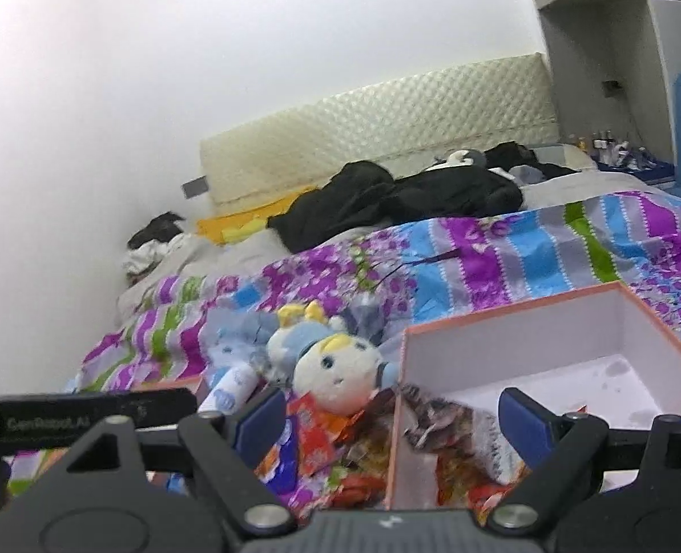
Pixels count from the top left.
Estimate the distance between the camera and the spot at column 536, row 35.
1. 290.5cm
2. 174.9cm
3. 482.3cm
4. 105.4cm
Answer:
2.
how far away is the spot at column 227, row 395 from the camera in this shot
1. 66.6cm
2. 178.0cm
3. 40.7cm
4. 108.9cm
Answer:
1.
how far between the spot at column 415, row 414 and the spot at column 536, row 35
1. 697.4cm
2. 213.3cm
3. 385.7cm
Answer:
2.
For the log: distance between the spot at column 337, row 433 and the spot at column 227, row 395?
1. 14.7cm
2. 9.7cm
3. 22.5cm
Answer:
3.
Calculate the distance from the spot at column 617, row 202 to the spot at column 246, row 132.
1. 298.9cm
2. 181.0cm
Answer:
2.
